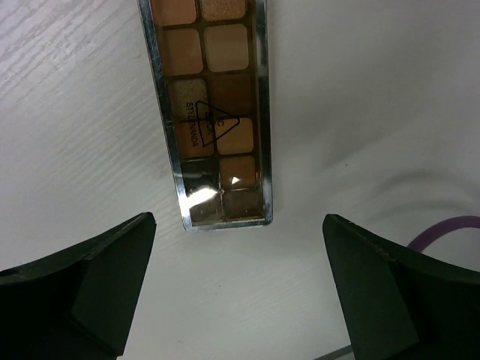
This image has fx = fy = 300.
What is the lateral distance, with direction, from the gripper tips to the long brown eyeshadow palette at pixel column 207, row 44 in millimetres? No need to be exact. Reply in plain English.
My estimate is 13 millimetres left.
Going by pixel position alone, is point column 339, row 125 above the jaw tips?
Yes.
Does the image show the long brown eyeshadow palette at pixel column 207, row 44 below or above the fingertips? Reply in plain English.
The long brown eyeshadow palette at pixel column 207, row 44 appears above the fingertips in the image.
